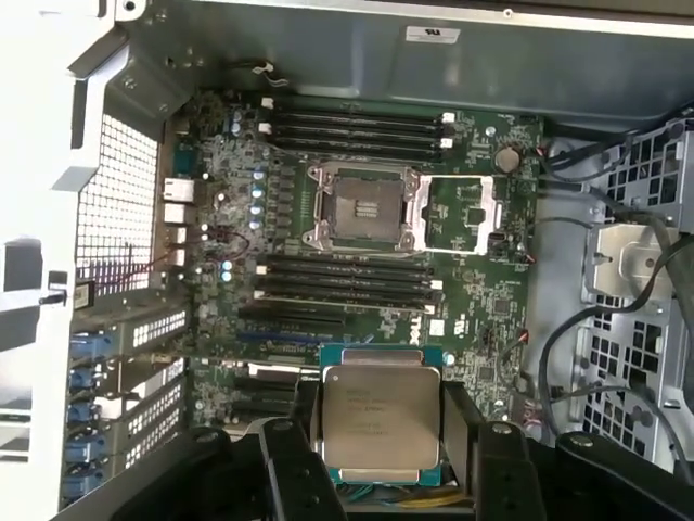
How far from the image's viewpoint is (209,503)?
9.7 cm

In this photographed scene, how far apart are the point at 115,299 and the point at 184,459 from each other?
0.733ft

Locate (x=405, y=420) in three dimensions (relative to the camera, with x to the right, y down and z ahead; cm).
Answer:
(2.1, 5.6, 15.6)

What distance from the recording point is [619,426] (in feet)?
1.068

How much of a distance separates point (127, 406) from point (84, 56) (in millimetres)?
204

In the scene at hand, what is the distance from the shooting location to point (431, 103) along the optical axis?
13.99 inches

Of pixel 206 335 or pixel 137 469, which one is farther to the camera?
pixel 206 335

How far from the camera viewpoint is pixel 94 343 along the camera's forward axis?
24.6cm

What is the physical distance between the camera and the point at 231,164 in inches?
14.22

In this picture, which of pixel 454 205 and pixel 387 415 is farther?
pixel 454 205

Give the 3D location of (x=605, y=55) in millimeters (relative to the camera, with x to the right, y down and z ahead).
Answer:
(148, -120, 243)

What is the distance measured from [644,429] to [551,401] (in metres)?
0.068

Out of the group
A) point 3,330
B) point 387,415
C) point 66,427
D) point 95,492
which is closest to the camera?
point 95,492

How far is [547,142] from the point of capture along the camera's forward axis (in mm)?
377

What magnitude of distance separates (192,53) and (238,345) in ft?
0.745

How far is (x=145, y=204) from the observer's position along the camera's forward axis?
312 mm

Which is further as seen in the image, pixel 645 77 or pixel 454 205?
pixel 454 205

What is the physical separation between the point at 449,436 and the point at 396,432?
0.021 meters

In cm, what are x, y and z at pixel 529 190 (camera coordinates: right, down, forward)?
(15.5, -6.4, 36.4)

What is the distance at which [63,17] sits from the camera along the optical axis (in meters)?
0.213

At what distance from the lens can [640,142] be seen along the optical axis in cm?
33.3

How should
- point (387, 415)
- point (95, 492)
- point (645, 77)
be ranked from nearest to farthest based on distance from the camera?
point (95, 492), point (387, 415), point (645, 77)

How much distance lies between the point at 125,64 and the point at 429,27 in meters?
0.168
